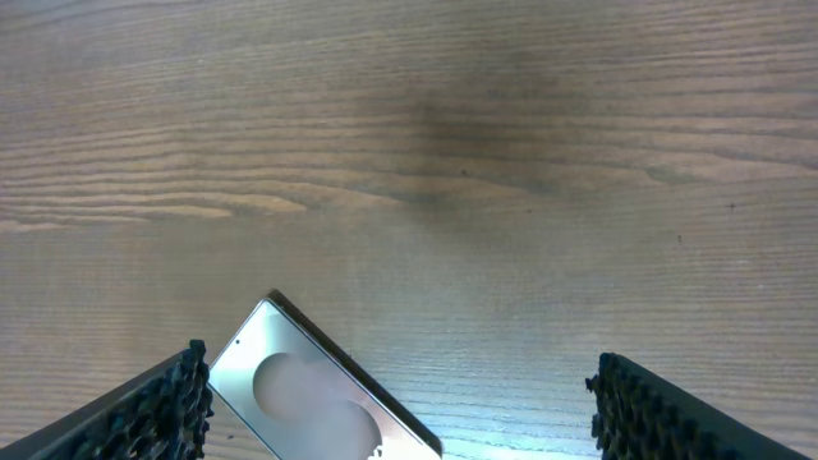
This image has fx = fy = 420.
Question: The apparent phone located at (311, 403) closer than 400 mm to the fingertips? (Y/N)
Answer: Y.

